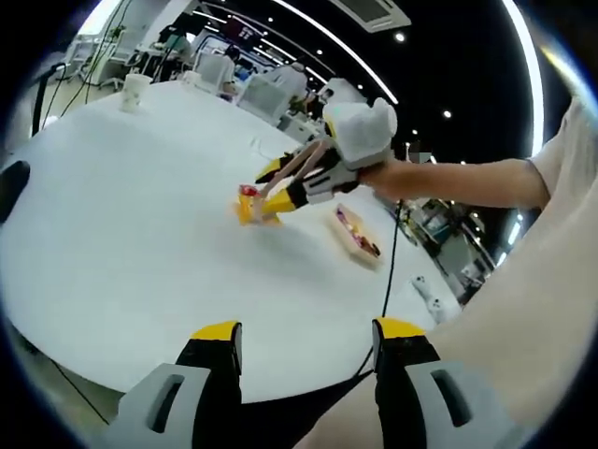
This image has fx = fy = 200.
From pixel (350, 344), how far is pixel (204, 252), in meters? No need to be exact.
0.23 meters
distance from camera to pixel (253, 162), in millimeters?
475 millimeters
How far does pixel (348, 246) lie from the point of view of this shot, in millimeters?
454 millimeters
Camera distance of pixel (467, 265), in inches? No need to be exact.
155 inches
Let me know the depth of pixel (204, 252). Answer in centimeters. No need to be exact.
21 centimeters
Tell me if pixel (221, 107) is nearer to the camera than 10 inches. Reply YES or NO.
NO
